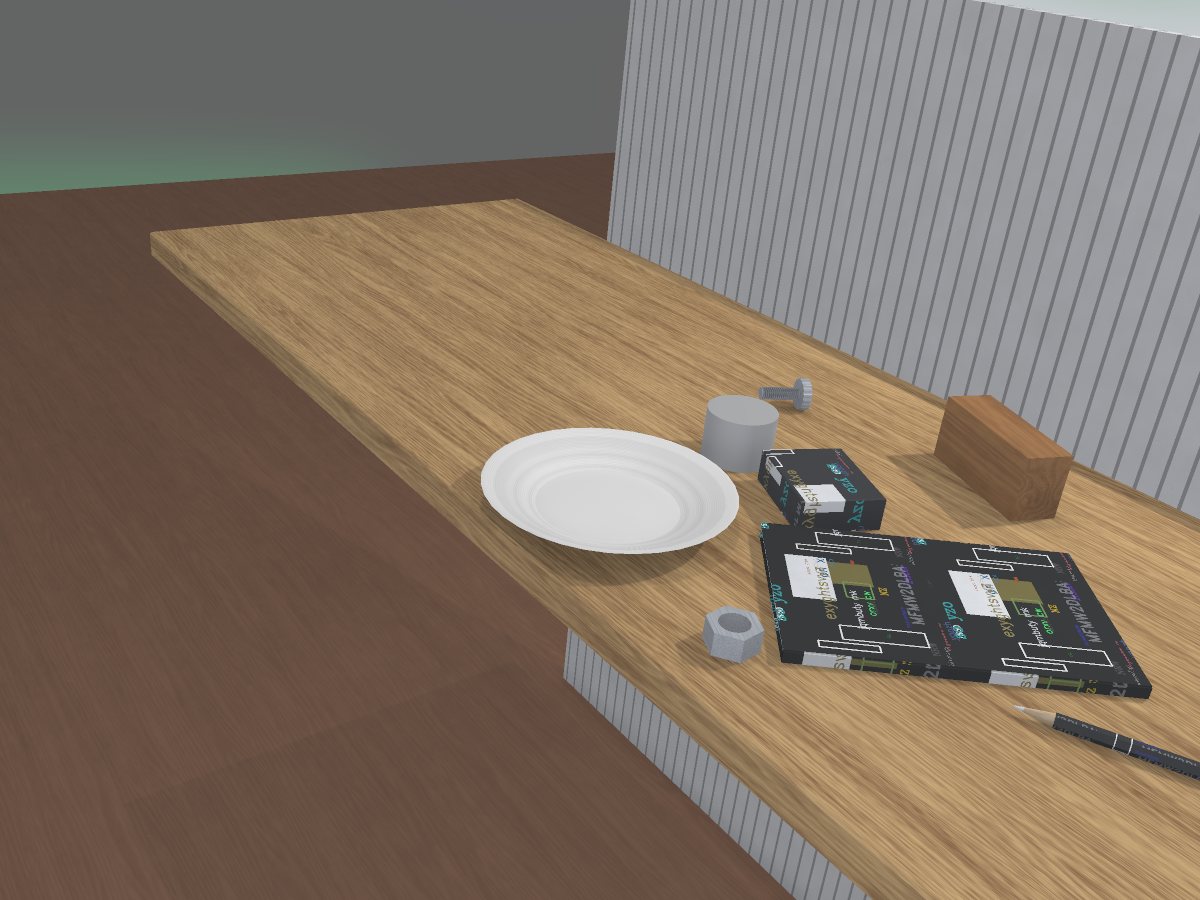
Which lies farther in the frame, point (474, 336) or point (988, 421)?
point (474, 336)

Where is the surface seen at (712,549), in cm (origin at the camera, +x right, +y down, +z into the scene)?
(8.0, 7.0, 80.5)

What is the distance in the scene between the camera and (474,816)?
180.4cm

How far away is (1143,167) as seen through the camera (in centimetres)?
107.6

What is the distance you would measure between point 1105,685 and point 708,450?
349 millimetres

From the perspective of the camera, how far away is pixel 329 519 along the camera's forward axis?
100.87 inches

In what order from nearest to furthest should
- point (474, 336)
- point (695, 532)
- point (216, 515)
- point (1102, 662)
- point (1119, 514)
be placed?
point (1102, 662), point (695, 532), point (1119, 514), point (474, 336), point (216, 515)

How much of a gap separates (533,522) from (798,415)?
336 millimetres

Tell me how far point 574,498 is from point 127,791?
1.28 meters

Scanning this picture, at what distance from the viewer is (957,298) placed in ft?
4.17

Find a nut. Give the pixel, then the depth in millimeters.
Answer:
[732,634], 686 millimeters

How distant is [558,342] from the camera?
1.13m

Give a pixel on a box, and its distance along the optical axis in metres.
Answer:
(821, 489), 0.844 metres

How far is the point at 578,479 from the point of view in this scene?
871mm

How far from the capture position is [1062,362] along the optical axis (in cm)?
118.4

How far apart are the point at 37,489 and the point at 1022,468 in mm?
2321

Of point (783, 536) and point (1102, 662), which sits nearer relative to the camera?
point (1102, 662)

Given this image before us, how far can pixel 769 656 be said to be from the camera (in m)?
0.70

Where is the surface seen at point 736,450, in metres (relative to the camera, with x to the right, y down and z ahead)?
(0.109, 0.000, 0.907)
